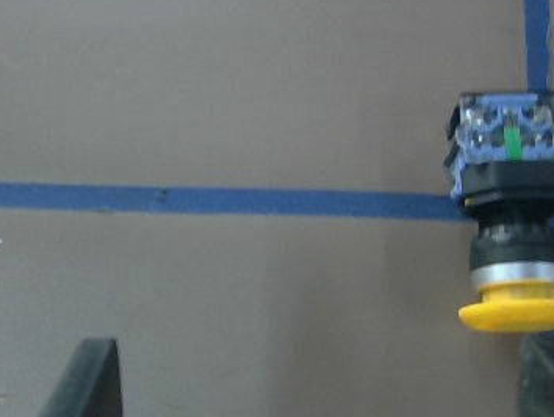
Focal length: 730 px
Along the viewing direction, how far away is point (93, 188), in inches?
10.5 inches.

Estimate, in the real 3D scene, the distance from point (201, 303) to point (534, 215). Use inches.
4.5 inches.

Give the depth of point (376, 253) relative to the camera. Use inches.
10.2 inches.

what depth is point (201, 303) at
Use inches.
10.1 inches.

